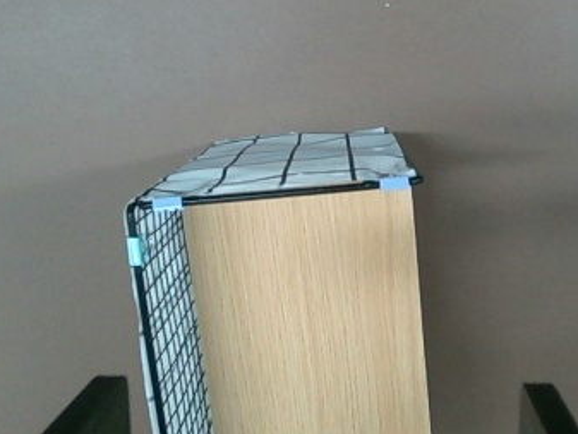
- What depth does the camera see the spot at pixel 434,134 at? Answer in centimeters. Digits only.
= 57
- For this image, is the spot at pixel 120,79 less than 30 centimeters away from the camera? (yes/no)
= No.
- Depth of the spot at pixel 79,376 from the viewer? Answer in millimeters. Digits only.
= 646
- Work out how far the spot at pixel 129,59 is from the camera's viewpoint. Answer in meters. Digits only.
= 0.57
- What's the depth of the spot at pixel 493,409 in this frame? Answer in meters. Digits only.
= 0.62
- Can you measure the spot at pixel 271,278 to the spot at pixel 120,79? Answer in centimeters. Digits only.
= 26
